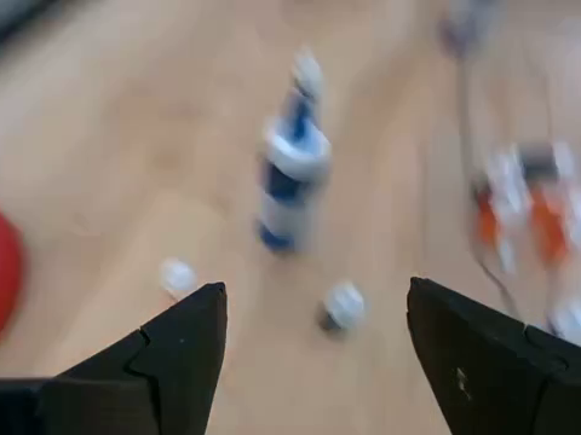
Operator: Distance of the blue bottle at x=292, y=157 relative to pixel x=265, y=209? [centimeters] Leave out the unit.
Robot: 5.1
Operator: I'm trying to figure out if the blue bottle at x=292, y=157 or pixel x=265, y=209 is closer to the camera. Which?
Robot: blue bottle at x=292, y=157
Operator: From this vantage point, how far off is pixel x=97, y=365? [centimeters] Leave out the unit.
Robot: 6.0
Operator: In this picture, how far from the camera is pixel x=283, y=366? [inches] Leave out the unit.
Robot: 8.8
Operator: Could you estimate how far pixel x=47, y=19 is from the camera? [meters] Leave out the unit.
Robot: 0.358
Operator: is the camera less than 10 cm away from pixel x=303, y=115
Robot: no
